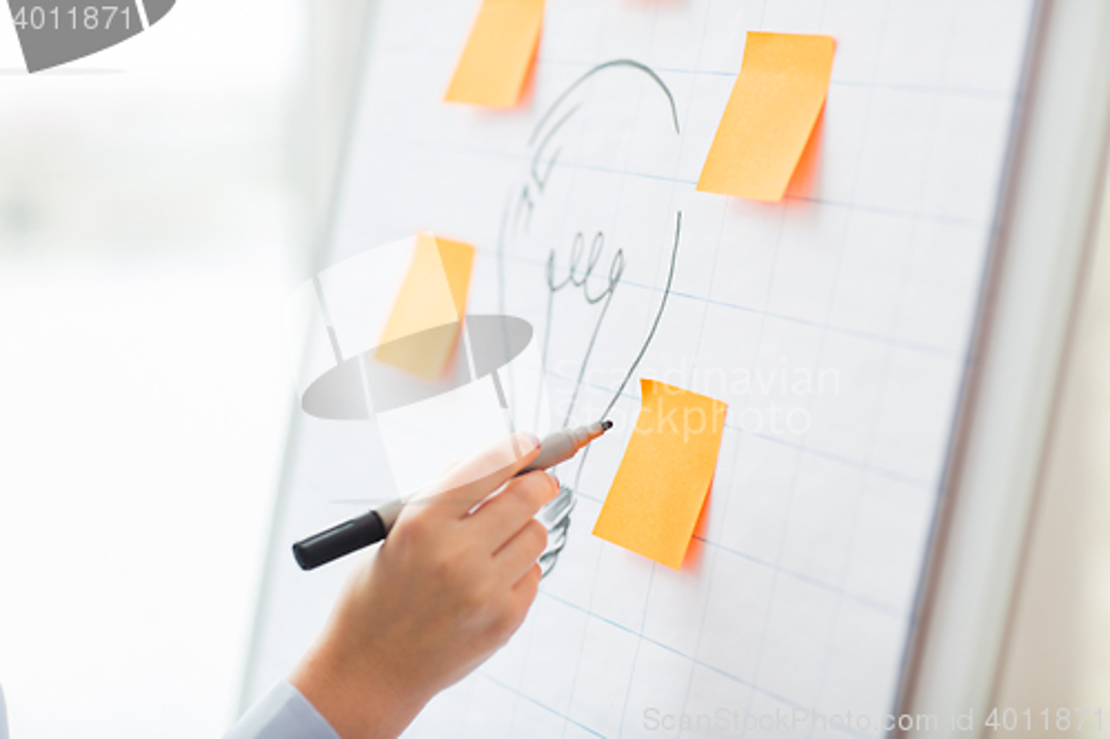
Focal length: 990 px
### Camera-wise, the orange sticky note near column 664, row 473 or the spot at pixel column 957, row 205, which is closer?
the spot at pixel column 957, row 205

### So how far away from us is the black marker in this picture? Report lengths in inches. No need to be exact.
16 inches

### How far away does the spot at pixel column 394, row 227 sit from the point where this was shot? Report lengths in inches. No need to be exact.
22 inches

### Out of the spot at pixel column 760, row 373 and the spot at pixel column 136, row 189, which is closer in?
the spot at pixel column 760, row 373

### how far the orange sticky note near column 664, row 473 from the black marker near column 394, row 509
Report lengths in inches. No need to be exact.
4 inches

